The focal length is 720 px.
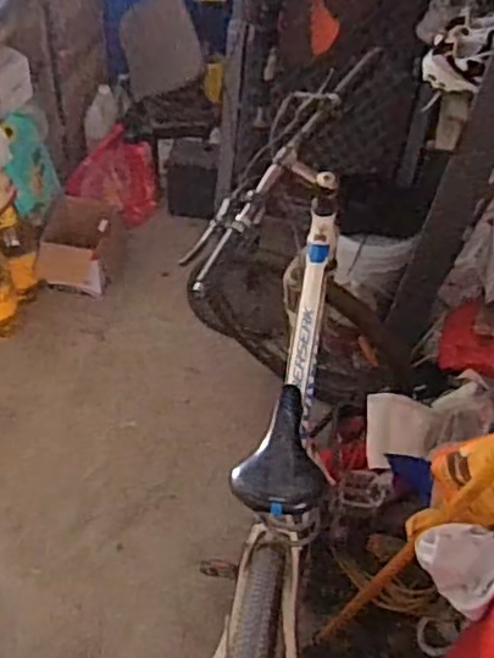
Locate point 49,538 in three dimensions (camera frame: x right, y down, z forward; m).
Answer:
(-0.502, 0.534, 1.750)

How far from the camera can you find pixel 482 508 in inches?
47.78

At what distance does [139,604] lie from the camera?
1623mm

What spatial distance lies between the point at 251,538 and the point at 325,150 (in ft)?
4.565

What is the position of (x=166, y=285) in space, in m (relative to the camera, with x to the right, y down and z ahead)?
(-0.252, -0.125, 2.289)

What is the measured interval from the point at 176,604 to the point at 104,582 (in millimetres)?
190

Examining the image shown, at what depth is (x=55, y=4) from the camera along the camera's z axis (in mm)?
2364

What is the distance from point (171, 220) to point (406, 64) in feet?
2.749

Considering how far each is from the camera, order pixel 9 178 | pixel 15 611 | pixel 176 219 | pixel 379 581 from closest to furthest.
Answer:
pixel 379 581 → pixel 15 611 → pixel 9 178 → pixel 176 219

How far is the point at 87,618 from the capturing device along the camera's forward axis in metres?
1.600

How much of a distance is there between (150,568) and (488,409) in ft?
2.875

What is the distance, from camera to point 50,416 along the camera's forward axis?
6.523ft

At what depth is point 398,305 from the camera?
1973 mm

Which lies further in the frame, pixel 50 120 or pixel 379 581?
pixel 50 120

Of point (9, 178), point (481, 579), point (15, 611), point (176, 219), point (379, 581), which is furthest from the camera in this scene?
point (176, 219)

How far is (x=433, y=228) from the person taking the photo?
1801mm

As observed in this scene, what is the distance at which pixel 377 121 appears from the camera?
7.236 feet

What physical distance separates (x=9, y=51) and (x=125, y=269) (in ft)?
2.239

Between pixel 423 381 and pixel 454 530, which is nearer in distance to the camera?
pixel 454 530

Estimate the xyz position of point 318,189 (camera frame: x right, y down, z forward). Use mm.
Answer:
(131, -243, 1363)

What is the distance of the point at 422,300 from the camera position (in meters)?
1.899

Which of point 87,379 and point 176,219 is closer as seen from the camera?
point 87,379

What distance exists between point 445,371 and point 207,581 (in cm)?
83.2
